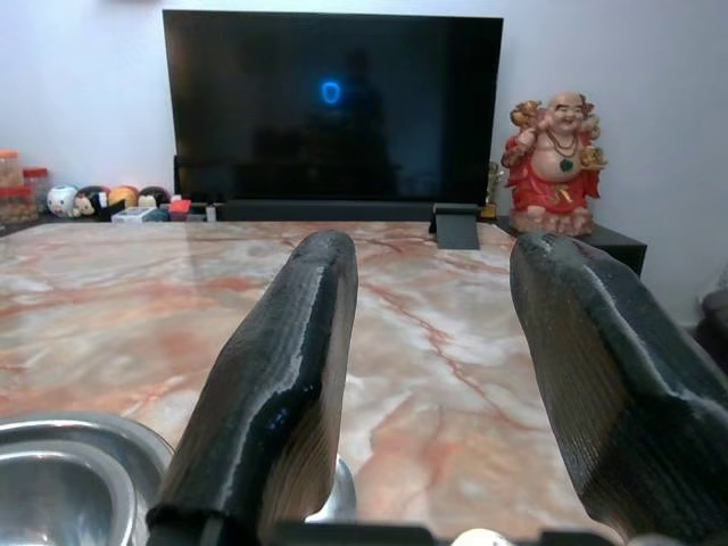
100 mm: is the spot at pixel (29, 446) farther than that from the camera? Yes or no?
yes
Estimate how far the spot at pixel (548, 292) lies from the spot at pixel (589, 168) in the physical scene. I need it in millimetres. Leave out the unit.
1598
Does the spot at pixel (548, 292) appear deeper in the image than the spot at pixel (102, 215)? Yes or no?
no
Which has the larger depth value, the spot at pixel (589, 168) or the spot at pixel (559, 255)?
spot at pixel (589, 168)
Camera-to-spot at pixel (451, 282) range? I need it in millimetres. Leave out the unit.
566
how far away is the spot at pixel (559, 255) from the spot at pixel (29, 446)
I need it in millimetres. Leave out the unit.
242
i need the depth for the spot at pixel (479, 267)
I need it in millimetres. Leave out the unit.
624
